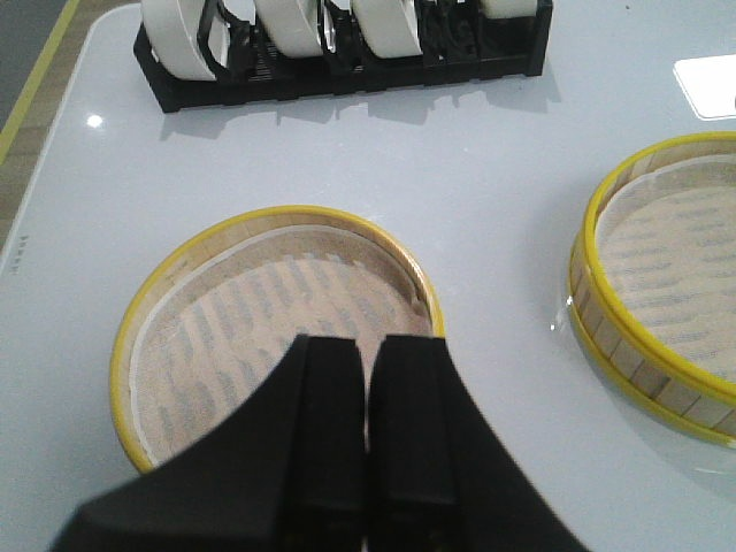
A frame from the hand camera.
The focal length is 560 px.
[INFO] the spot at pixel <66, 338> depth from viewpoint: 458 mm
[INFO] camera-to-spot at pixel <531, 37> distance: 558 mm
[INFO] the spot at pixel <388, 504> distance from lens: 73 mm
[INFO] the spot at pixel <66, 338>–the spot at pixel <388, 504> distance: 459 mm
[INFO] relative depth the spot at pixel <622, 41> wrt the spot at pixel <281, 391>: 506 mm
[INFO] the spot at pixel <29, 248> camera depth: 515 mm
